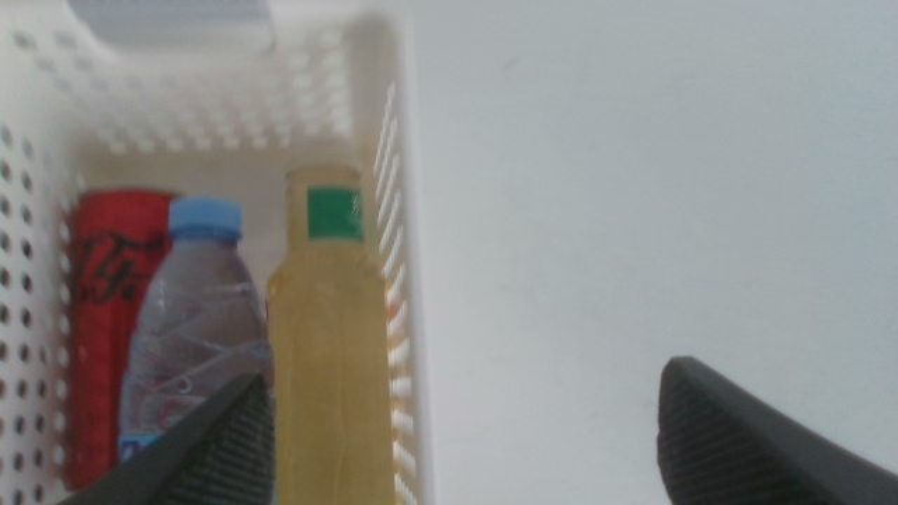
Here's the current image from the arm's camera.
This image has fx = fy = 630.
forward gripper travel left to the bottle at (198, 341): 143 mm.
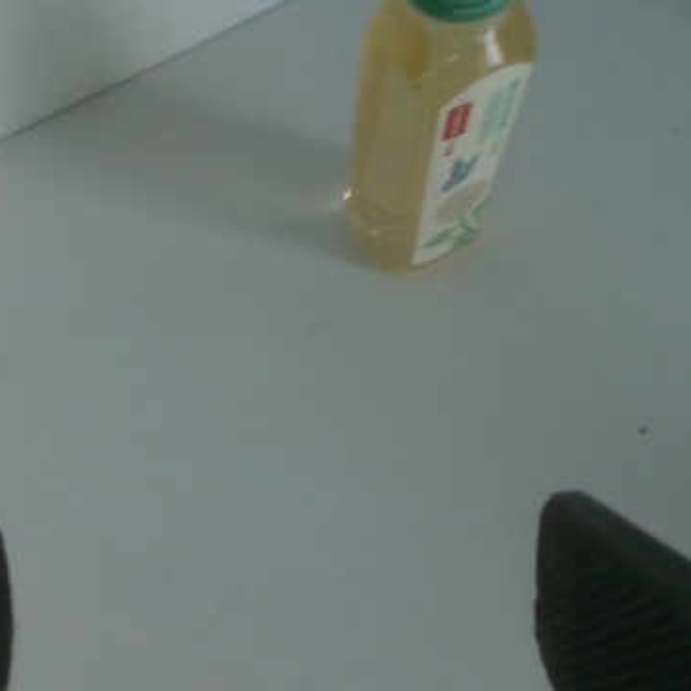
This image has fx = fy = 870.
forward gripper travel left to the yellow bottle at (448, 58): 251 mm.
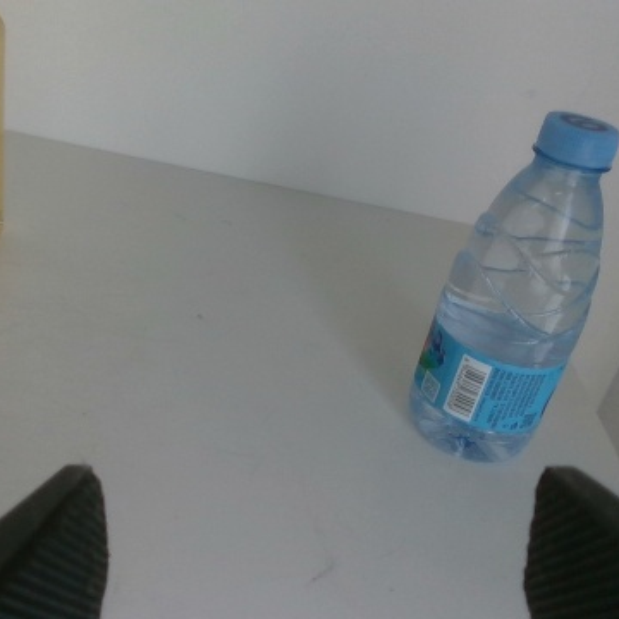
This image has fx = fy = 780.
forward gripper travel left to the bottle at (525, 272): 227 mm.
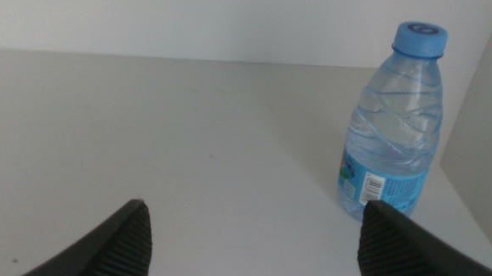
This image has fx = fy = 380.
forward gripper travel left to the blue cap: 152 mm.
